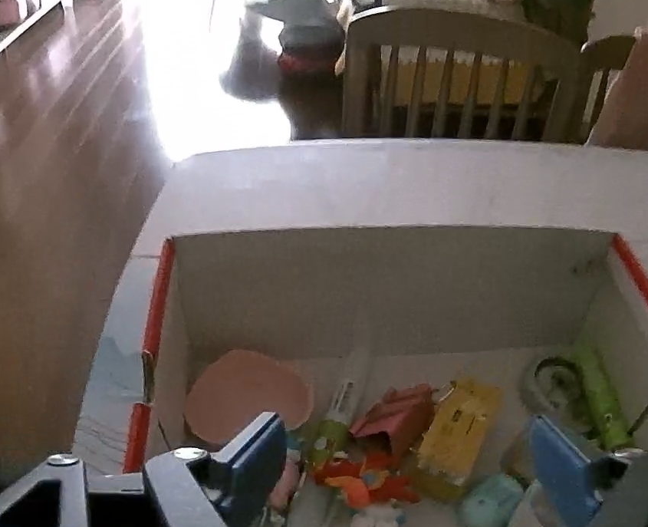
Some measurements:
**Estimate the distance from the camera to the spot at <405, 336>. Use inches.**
approximately 15.1 in

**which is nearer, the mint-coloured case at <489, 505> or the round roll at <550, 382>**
the mint-coloured case

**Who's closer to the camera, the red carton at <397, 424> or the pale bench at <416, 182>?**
the red carton

